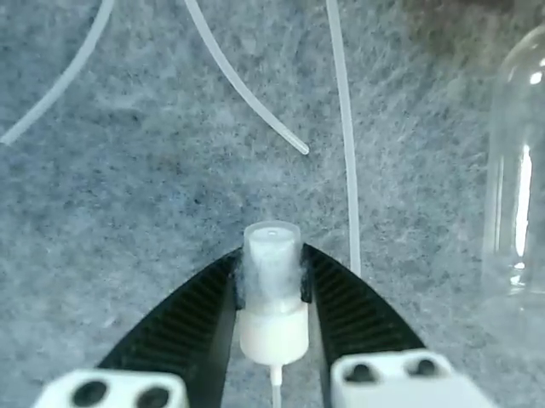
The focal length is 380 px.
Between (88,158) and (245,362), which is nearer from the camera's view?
(88,158)

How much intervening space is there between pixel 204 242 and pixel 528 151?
119mm

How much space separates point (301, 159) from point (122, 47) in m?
0.070

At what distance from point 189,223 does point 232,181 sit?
0.023m

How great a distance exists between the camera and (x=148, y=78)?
129mm

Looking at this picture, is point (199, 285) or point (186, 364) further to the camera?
point (199, 285)

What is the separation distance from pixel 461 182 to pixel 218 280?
9.0 centimetres

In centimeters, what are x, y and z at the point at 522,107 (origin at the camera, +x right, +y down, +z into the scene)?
(8.2, -3.2, 12.7)

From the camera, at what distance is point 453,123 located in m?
0.129

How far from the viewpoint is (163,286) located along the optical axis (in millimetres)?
154

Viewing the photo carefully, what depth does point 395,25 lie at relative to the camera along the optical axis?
121mm

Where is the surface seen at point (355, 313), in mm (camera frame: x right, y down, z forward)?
(21, 28, 98)

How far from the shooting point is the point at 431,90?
126 millimetres

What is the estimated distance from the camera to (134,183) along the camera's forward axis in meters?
0.141

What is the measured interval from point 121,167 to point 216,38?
0.185ft

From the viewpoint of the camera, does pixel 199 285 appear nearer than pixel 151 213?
Yes

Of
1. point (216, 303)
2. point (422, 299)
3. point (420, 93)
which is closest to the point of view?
point (216, 303)

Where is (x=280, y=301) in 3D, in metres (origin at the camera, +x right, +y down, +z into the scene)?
(0.003, 0.032, 0.126)

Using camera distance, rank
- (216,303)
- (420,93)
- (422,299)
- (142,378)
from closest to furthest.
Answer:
1. (142,378)
2. (216,303)
3. (420,93)
4. (422,299)

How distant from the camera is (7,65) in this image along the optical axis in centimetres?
12.9

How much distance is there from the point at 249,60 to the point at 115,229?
80mm

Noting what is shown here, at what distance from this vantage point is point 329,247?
146 mm

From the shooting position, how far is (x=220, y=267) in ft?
0.398
